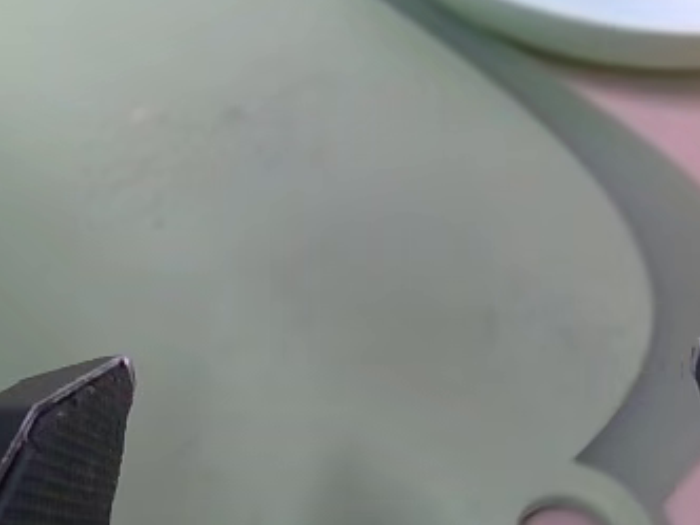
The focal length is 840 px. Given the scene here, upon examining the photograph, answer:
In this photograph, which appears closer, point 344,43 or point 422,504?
point 422,504

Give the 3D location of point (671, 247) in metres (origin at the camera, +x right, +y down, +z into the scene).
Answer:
(0.080, -0.003, 0.210)

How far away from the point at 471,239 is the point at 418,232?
0.043 feet

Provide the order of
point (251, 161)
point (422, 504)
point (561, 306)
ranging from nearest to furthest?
point (422, 504)
point (561, 306)
point (251, 161)

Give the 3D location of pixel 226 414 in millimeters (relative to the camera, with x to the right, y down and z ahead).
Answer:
(-26, 32, 172)

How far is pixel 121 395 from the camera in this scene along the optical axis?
0.315 ft

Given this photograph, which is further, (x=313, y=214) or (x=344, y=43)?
(x=344, y=43)

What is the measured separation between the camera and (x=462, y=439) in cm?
17.0

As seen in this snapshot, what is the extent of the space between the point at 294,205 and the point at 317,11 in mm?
86

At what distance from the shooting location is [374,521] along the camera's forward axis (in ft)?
0.513

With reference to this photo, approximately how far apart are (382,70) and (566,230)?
78mm

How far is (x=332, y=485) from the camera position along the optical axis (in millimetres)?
161

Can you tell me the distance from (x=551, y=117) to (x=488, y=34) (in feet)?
0.131

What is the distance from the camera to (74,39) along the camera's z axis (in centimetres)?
25.9

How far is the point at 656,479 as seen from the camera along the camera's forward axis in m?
0.167

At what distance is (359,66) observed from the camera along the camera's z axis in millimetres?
253

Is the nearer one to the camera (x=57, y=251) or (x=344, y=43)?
(x=57, y=251)

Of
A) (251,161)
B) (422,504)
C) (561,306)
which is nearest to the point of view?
(422,504)

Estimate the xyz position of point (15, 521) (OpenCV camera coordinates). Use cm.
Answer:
(-2.7, 2.1, 6.5)

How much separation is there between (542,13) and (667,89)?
1.80 inches

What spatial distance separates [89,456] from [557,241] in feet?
0.490

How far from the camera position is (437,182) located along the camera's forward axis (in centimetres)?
22.2

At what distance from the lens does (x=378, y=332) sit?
0.188 meters
